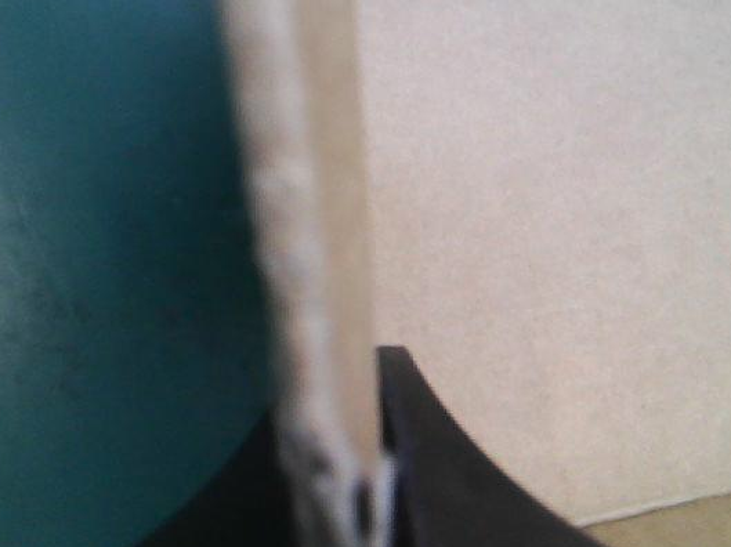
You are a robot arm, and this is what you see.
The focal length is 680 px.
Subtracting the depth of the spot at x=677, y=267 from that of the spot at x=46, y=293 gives -3.0 centimetres.
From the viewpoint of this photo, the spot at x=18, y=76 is 12.6 centimetres away.
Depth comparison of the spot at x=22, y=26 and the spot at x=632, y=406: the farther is the spot at x=632, y=406.
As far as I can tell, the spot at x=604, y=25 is 14.4 centimetres from the camera.
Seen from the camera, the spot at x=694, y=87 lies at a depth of 15.2 centimetres.
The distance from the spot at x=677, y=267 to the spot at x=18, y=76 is 15.1 centimetres.
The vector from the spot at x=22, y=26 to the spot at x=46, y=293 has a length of 5.2 centimetres.
